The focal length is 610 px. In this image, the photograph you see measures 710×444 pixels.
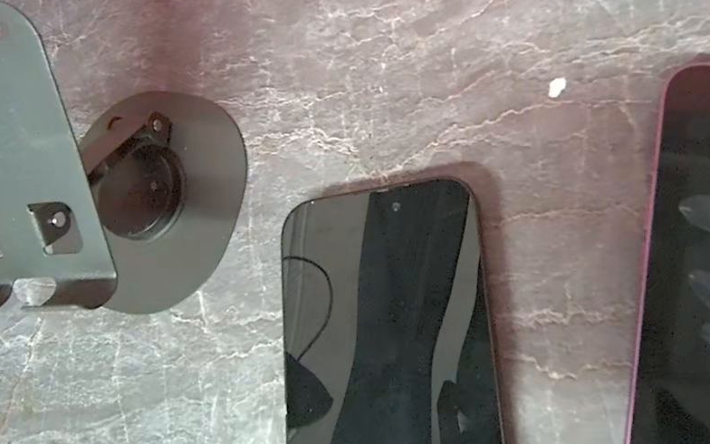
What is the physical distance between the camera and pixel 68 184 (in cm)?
19.2

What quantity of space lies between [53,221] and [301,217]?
7.4 cm

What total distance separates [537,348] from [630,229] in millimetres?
47

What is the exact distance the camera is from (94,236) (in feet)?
0.647

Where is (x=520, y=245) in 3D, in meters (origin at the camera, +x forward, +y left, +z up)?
(0.202, -0.057, -0.007)

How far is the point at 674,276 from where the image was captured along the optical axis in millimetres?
174

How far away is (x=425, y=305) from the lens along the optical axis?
201mm

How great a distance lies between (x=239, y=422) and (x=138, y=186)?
94 millimetres

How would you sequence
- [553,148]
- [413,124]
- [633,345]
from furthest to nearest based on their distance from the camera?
[413,124] > [553,148] > [633,345]

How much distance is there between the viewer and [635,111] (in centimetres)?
19.5

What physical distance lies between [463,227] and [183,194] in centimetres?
11.5

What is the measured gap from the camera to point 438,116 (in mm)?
221

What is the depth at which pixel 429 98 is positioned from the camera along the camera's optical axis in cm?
22.4

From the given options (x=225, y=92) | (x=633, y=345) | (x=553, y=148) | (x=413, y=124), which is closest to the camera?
(x=633, y=345)

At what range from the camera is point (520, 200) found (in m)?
0.205

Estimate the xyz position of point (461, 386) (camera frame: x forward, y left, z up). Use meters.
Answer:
(0.193, -0.034, -0.047)

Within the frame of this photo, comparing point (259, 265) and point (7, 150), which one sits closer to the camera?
point (7, 150)

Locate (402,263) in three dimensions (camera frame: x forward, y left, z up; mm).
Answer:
(206, -17, -12)

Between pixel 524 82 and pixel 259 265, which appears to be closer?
pixel 524 82

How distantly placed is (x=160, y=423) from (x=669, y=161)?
0.635ft

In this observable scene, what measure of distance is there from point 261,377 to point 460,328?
7.5 cm

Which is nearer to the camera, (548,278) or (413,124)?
(548,278)

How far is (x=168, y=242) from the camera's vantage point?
0.252m
